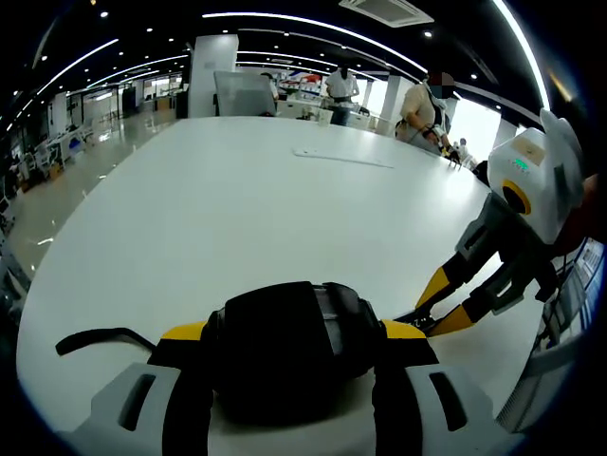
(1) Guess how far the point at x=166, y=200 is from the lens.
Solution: 9.6 in
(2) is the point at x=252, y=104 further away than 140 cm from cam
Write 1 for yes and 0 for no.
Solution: 0
